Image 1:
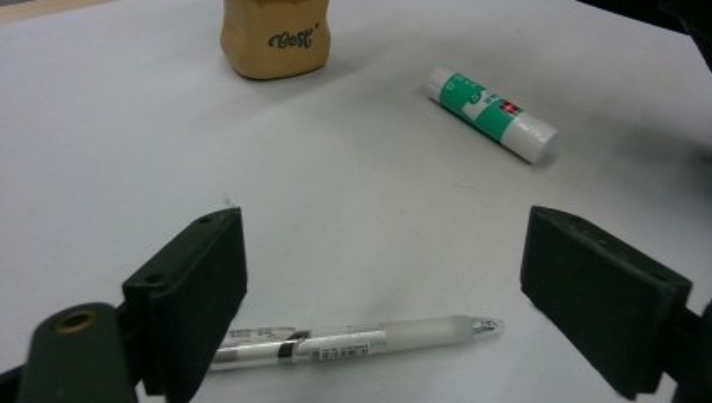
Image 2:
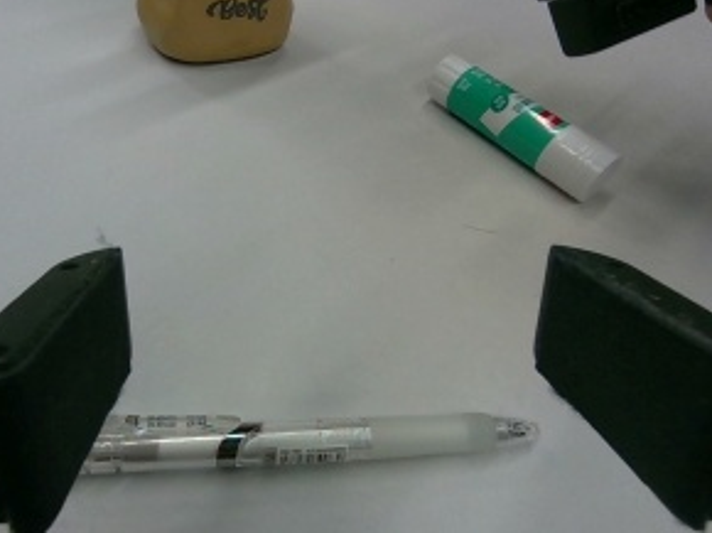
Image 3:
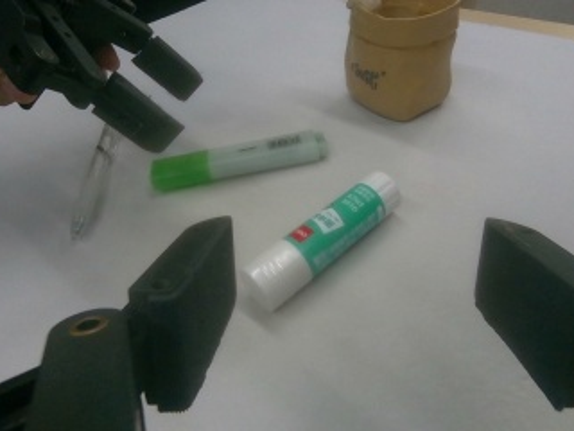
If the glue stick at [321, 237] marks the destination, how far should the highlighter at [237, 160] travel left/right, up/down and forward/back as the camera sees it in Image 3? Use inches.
2.3 inches right, 1.9 inches down, 2.9 inches back.
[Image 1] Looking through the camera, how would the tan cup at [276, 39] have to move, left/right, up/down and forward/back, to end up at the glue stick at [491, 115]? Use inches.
5.8 inches right, 2.2 inches down, 0.4 inches back.
